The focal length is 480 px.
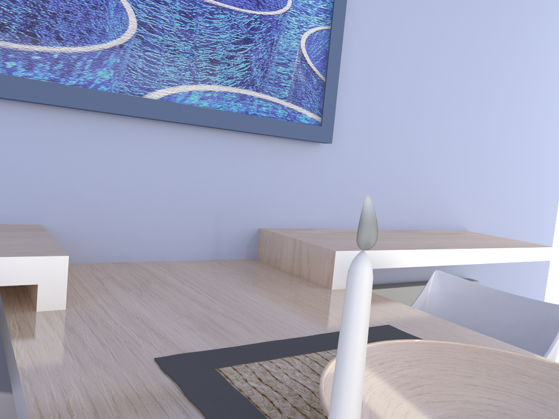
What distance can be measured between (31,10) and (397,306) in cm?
130

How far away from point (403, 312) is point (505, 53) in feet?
6.18

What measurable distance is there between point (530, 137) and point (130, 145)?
2298mm

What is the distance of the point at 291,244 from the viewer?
1688 millimetres

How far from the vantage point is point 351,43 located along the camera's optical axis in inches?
79.0

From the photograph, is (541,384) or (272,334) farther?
(272,334)

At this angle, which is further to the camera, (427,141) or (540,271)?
(540,271)

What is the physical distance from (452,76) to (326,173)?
894 millimetres

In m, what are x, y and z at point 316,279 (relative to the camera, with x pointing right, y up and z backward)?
(0.12, -0.22, -1.56)

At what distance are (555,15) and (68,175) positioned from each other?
9.11 ft

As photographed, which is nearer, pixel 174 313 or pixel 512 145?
pixel 174 313

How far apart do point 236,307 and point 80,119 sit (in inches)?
30.1

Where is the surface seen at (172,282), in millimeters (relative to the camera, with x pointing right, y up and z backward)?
(-311, -212, -1405)

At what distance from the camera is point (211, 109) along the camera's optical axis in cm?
163

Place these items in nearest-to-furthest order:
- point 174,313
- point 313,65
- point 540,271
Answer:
1. point 174,313
2. point 313,65
3. point 540,271

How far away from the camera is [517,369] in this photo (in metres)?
0.80

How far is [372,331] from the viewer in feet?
3.67

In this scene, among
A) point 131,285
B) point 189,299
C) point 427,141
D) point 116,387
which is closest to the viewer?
point 116,387

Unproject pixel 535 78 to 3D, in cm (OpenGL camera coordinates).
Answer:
(145, 75, -275)

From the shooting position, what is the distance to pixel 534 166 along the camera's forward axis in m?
2.86

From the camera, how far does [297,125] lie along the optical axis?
5.98 feet

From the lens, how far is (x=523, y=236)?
113 inches

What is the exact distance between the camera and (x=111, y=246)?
1573 millimetres
